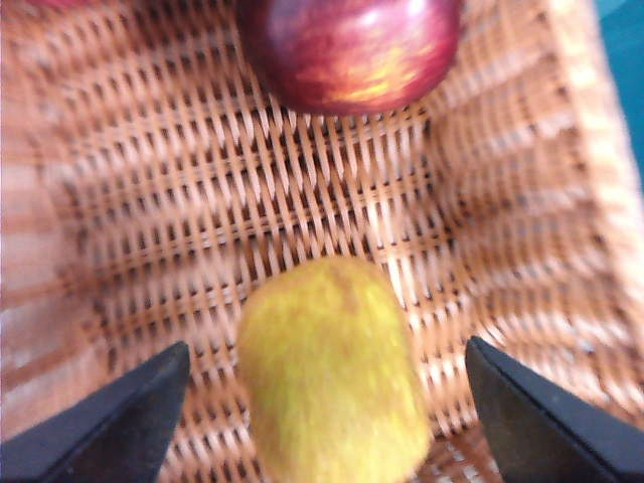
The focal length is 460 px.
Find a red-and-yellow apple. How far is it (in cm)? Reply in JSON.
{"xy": [347, 45], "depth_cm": 11.9}
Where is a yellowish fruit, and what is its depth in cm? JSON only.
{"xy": [332, 373], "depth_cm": 11.7}
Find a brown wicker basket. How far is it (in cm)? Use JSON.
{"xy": [152, 181], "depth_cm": 16.3}
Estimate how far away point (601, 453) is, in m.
0.071
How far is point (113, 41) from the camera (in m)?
0.161
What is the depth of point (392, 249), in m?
0.169
